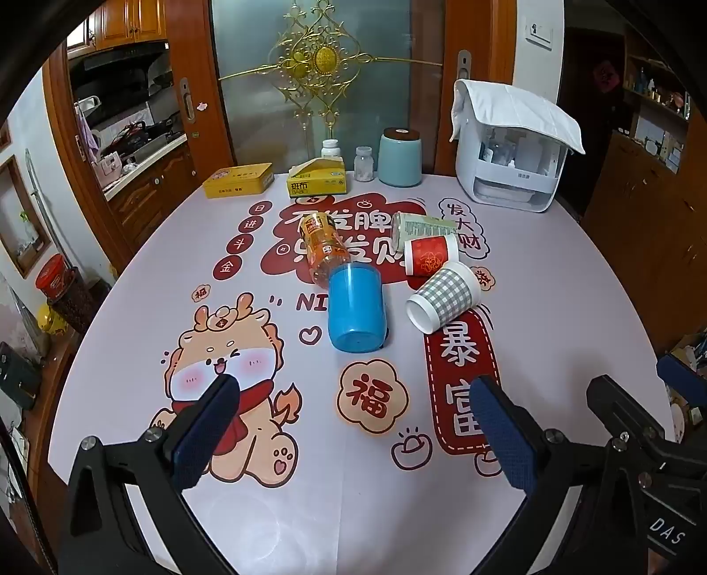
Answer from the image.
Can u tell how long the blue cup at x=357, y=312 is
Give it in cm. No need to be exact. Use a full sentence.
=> Taking its longest dimension, the blue cup at x=357, y=312 measures about 11 cm.
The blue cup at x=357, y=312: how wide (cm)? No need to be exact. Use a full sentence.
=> The estimated width of the blue cup at x=357, y=312 is 7 cm.
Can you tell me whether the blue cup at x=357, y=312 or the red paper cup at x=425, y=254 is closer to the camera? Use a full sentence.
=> In the comparison between the blue cup at x=357, y=312 and the red paper cup at x=425, y=254, the closer to the camera is the blue cup.
